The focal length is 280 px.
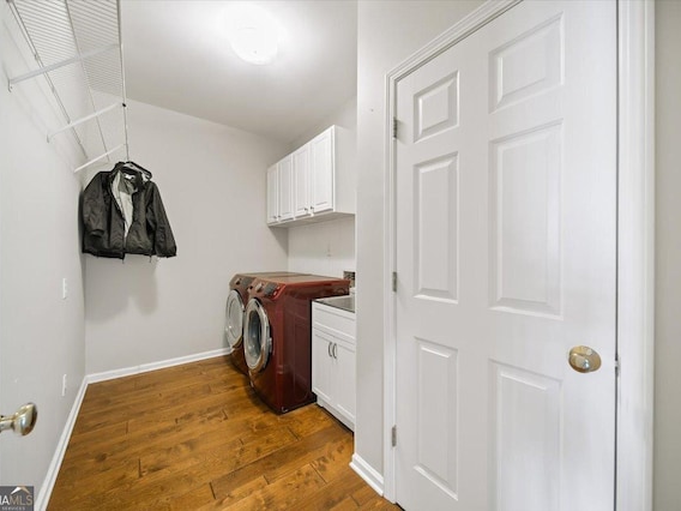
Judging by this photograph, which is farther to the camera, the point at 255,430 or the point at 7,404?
the point at 255,430

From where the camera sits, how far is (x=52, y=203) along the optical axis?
59.4 inches

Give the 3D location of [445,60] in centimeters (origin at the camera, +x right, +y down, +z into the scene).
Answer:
(42, -77, 111)

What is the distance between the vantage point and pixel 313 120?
3132mm

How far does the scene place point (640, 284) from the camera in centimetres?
68

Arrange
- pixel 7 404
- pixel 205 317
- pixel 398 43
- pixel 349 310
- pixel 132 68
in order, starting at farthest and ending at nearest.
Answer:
pixel 205 317
pixel 132 68
pixel 349 310
pixel 398 43
pixel 7 404

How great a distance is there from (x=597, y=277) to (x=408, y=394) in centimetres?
86

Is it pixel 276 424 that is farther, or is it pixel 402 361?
pixel 276 424

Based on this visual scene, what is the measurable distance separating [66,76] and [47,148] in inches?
18.7

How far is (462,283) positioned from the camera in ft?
3.49

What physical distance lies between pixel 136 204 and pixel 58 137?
1.03m

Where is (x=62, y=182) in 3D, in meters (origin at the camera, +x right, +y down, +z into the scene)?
(-1.68, -0.44, 1.73)

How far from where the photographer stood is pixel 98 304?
2.64 meters

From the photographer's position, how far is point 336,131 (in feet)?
8.09

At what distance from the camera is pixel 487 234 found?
0.99 meters

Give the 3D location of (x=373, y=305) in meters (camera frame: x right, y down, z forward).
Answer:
(0.17, 0.26, 1.45)

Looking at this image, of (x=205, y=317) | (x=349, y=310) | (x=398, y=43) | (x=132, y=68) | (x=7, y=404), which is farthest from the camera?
(x=205, y=317)

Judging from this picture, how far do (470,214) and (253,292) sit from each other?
190cm

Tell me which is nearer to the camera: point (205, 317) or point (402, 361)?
point (402, 361)

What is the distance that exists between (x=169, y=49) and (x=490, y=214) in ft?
8.08

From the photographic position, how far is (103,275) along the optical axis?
2659mm

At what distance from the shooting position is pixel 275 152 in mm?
3666

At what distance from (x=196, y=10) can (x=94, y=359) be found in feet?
9.65
